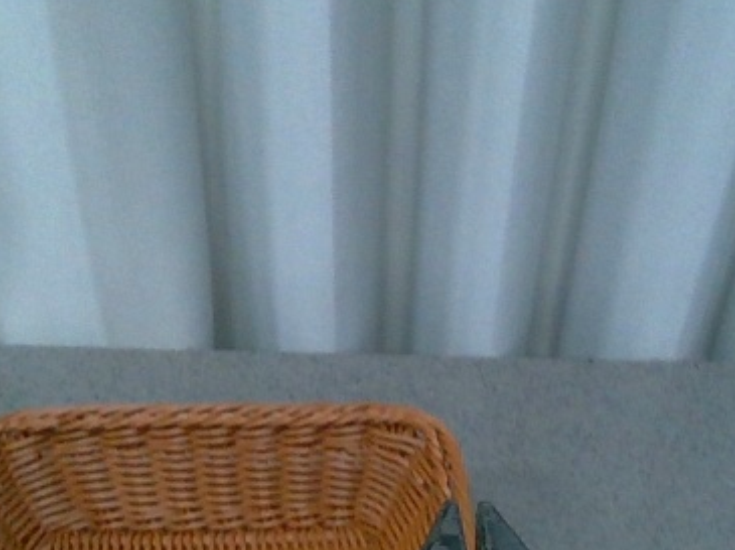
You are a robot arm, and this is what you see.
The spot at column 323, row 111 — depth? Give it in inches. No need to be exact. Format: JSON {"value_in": 20}
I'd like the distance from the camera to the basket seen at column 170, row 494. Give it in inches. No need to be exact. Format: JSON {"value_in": 16}
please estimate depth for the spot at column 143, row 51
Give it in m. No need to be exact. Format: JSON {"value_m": 0.48}
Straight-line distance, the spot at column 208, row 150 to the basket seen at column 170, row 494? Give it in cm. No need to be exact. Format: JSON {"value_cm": 24}
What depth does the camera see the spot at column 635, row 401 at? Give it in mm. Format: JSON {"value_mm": 538}
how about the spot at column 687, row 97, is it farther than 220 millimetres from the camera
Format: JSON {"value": true}
